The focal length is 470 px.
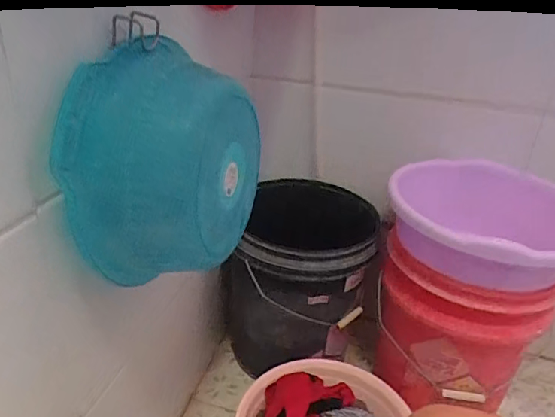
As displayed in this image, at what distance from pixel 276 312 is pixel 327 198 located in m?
0.412

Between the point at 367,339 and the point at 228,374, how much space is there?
1.164ft

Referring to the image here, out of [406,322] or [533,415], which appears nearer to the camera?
[406,322]

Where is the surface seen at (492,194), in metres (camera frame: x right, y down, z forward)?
(0.474, -0.031, 1.028)

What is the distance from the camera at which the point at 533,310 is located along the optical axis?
2.536 ft

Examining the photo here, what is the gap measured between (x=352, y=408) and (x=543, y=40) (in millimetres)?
712

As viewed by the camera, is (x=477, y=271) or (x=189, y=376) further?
(x=189, y=376)

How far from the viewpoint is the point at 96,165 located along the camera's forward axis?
0.445 meters

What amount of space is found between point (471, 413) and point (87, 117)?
42.8cm

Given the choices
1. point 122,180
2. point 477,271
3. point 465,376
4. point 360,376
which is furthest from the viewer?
point 360,376

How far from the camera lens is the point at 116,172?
1.463 feet

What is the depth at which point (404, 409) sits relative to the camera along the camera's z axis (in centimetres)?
92.1

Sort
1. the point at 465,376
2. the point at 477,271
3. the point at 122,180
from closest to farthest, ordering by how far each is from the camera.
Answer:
the point at 122,180 < the point at 477,271 < the point at 465,376

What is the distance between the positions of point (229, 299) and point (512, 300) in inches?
19.74

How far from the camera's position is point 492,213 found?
1053mm

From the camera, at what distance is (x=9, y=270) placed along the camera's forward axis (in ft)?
1.765

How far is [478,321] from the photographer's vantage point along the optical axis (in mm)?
772

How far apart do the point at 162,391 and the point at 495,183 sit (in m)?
0.828

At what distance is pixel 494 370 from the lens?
0.859m

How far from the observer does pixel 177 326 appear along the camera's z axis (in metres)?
1.012

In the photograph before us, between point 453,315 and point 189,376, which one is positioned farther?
point 189,376

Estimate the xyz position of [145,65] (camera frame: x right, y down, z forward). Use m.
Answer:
(-0.136, -0.147, 0.482)

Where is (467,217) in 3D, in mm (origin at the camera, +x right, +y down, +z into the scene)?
(425, 21, 1047)
